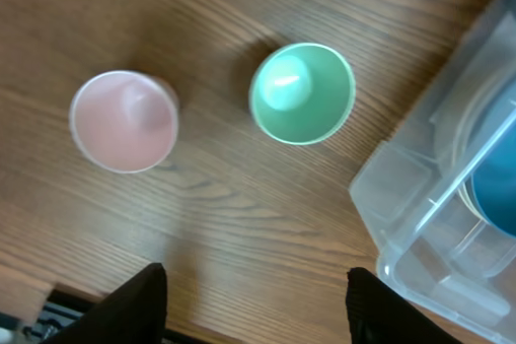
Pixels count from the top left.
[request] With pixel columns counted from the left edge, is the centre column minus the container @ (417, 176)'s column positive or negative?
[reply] negative
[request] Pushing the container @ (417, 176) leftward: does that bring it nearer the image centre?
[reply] yes
